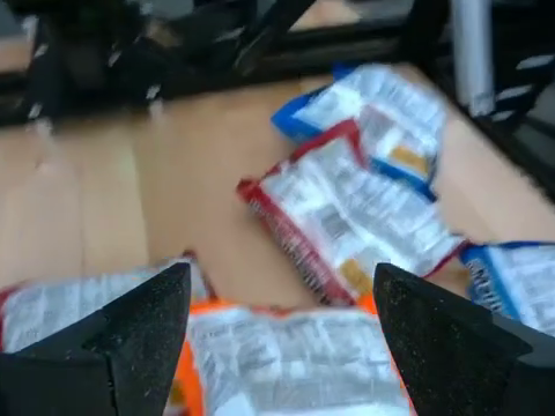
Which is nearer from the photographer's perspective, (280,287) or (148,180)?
(280,287)

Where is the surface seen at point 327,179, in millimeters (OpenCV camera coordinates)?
(36, -21, 279)

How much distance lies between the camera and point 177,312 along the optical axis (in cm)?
8.8

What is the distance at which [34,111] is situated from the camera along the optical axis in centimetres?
32.2

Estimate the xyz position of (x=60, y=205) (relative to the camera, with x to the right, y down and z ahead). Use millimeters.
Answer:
(-175, -2, 288)

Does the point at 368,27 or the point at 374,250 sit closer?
the point at 374,250

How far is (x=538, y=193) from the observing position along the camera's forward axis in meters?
0.341

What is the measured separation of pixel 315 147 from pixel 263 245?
0.289 feet

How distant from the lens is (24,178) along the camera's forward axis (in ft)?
0.989

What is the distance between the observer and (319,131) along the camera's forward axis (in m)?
0.313

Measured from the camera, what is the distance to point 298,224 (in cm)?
25.8

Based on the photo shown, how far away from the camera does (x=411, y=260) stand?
0.247 meters

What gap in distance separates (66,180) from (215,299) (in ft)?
0.562

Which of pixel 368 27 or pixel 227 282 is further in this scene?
pixel 368 27

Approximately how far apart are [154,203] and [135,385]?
0.804 feet

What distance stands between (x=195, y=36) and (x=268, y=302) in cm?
30.8

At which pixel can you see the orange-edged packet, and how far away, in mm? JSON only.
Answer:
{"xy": [295, 358], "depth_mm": 174}

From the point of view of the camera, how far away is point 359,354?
189 mm
